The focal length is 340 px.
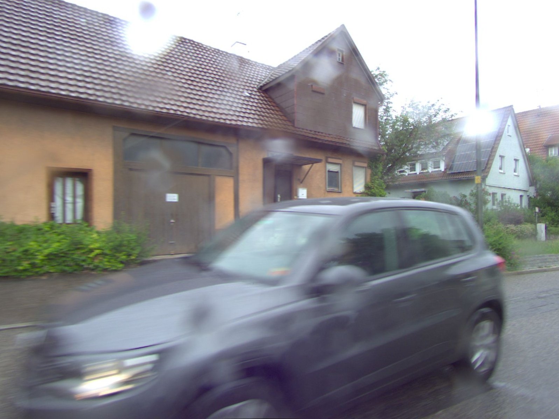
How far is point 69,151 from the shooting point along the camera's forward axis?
27.6 feet

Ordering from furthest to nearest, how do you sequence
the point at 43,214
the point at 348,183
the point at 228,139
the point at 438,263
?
the point at 348,183 > the point at 228,139 > the point at 43,214 > the point at 438,263

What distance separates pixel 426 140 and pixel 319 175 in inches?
292

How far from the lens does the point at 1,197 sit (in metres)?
7.59

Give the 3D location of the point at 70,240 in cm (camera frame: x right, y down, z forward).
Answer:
(-446, 64, 717)

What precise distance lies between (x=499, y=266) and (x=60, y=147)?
9.21 metres

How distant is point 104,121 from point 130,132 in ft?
2.30

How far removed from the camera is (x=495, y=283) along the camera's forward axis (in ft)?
11.0

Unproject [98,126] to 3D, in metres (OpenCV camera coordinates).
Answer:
(-4.73, -2.07, 8.82)

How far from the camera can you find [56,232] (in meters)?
7.77

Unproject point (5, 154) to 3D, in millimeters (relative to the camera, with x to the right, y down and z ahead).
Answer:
(-6315, -1224, 7684)

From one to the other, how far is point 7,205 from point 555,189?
1194 inches

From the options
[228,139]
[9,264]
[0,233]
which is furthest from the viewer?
[228,139]

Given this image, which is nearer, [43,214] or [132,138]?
[43,214]

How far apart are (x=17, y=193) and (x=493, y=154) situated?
84.0 ft

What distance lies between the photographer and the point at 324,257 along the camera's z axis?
4.02 metres

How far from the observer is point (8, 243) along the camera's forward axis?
6.54 meters

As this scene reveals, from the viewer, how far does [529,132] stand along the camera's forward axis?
122 ft

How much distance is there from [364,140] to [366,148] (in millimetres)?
795

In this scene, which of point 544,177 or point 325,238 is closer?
point 325,238

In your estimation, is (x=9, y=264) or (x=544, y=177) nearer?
(x=9, y=264)

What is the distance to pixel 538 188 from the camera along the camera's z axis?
25435 millimetres

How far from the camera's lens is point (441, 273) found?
111 inches
